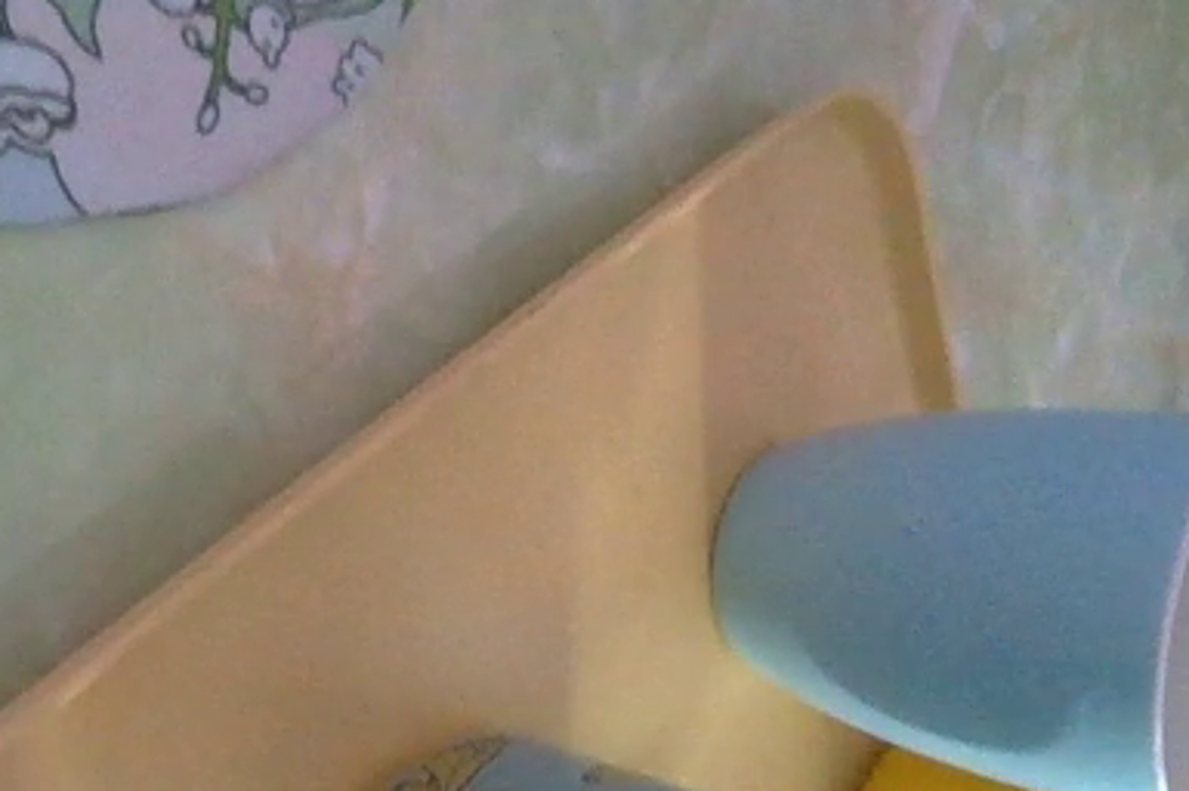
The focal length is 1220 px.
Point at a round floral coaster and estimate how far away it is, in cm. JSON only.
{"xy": [13, 20], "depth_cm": 17.0}
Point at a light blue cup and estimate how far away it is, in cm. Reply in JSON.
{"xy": [1042, 597], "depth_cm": 22.3}
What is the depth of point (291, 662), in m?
0.21
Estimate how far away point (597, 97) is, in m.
0.25
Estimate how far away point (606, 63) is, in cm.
25.0
